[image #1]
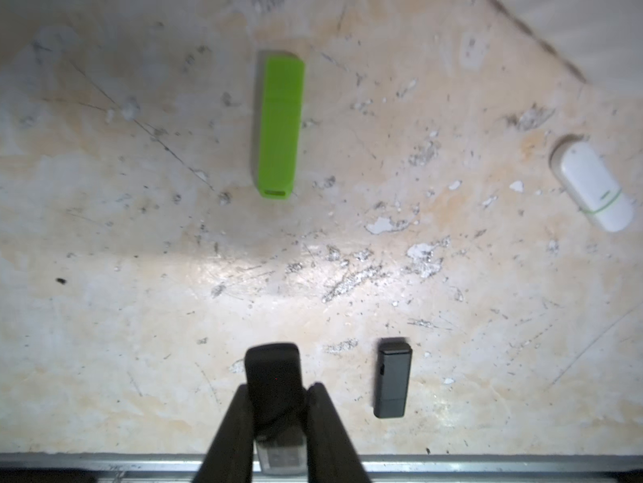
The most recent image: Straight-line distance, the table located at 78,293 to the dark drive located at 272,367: 137 mm.
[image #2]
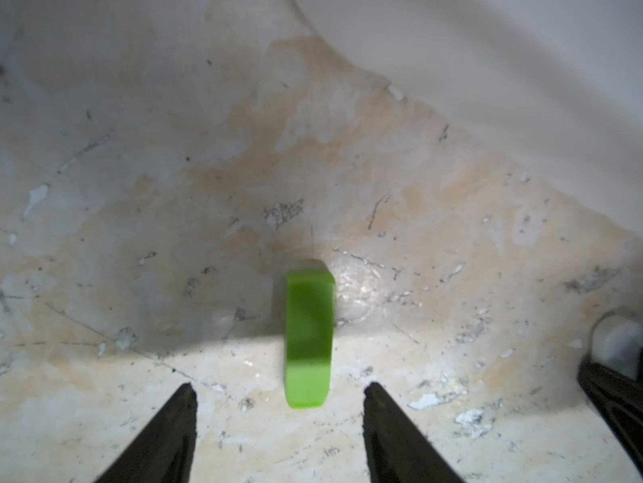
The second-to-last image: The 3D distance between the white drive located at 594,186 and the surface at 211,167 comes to 198 mm.
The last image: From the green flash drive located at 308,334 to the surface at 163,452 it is 55 mm.
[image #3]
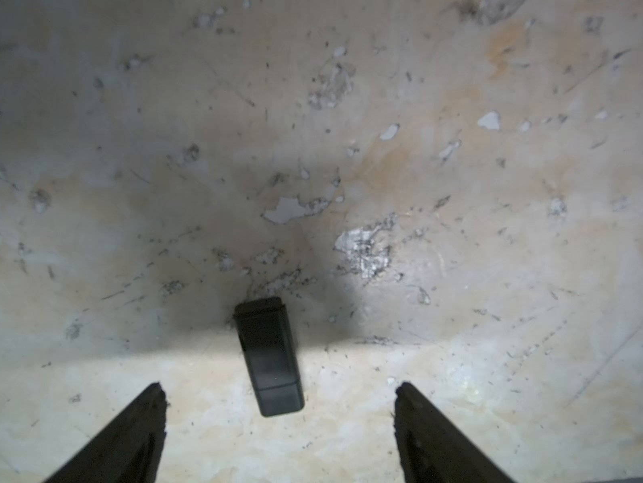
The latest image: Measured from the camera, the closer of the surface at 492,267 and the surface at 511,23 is the surface at 511,23.
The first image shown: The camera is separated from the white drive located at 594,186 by 157 mm.
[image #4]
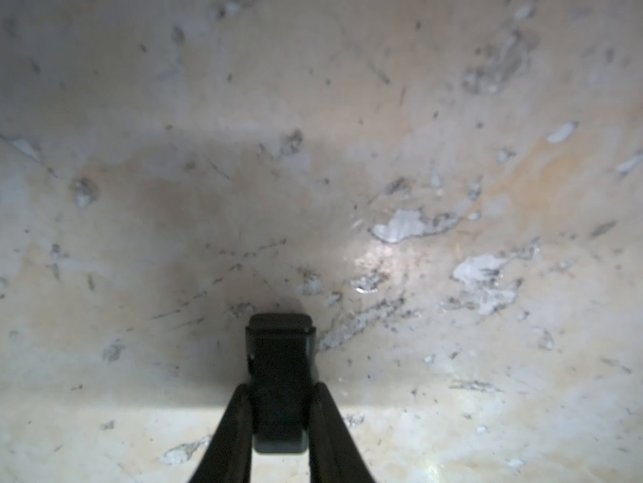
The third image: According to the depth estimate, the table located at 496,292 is 122 mm from the camera.
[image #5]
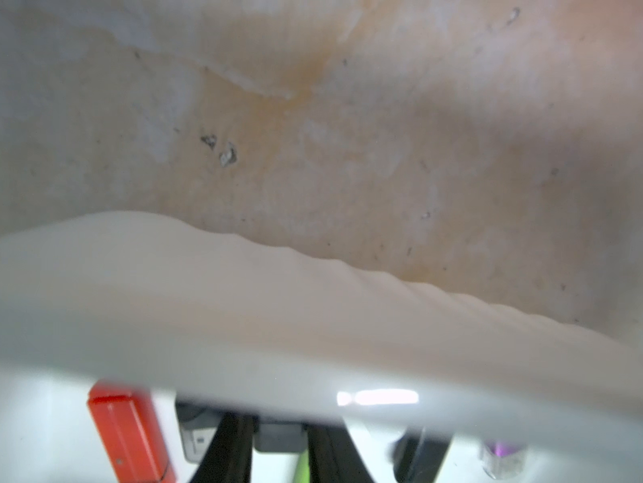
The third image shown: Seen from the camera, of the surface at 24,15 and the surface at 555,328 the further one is the surface at 555,328.
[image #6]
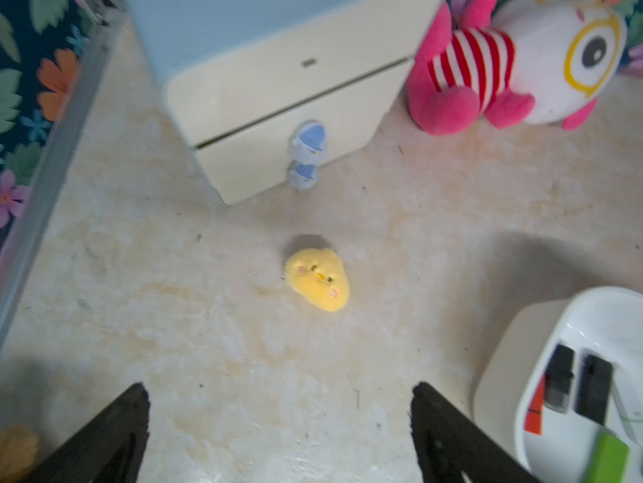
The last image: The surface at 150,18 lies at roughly 132 mm from the camera.
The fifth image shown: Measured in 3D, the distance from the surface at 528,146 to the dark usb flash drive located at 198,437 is 143 mm.
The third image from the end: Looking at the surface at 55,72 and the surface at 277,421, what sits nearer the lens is the surface at 55,72.
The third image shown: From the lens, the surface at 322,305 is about 112 mm away.
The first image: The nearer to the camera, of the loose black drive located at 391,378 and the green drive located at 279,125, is the green drive.
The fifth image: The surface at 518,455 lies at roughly 133 mm from the camera.
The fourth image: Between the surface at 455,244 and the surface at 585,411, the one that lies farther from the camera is the surface at 585,411.
